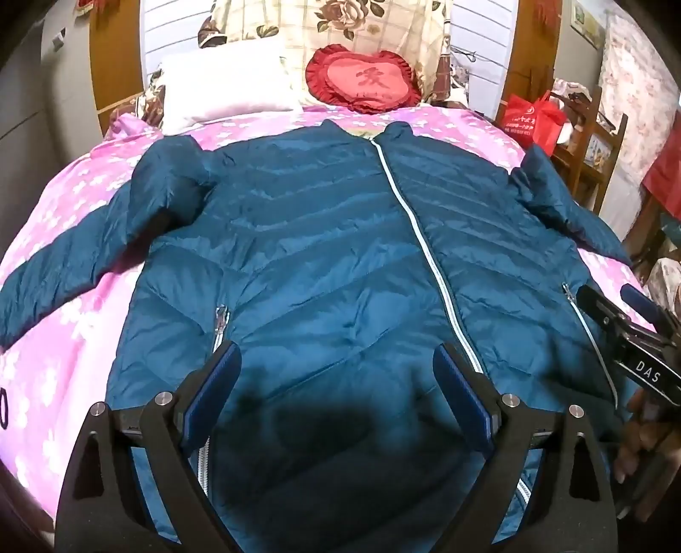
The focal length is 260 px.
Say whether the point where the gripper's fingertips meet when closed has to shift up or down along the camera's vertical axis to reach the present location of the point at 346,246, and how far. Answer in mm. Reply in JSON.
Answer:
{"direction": "up", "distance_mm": 63}

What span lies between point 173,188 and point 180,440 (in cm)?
24.3

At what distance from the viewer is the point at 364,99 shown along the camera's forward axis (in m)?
0.790

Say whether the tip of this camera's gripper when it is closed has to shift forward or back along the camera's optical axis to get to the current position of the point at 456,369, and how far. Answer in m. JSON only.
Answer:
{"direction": "back", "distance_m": 0.044}

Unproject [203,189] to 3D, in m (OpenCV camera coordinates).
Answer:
(-0.151, -0.101, 0.257)

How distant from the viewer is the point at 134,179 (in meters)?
0.248

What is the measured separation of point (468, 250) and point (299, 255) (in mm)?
159

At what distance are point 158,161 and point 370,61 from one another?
963 mm

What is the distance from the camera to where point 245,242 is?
226mm

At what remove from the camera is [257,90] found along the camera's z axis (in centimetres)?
60.3

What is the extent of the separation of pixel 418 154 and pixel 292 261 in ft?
1.020

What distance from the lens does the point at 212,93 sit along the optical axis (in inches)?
21.62

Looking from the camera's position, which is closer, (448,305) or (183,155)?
(448,305)

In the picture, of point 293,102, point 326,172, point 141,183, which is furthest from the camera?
point 293,102

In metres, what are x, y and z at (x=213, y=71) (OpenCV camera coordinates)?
(-0.377, -0.629, 0.543)

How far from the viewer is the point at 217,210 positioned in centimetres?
25.4

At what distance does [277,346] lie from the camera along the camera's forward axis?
0.159 m

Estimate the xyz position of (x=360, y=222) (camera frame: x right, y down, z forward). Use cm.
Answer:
(2.3, -5.5, 25.2)

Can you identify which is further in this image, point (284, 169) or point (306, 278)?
point (284, 169)

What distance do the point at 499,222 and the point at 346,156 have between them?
0.751 feet

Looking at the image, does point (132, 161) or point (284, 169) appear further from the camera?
point (132, 161)

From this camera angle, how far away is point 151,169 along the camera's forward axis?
0.755ft

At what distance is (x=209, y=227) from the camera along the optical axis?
0.233 metres

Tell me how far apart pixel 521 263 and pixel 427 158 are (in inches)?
9.55

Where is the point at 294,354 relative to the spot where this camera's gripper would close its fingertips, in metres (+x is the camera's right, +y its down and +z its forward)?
(-0.026, 0.012, 0.025)

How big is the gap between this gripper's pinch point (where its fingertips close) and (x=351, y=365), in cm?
3.2

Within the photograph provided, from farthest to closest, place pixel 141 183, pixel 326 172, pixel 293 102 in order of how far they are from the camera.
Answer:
pixel 293 102
pixel 326 172
pixel 141 183
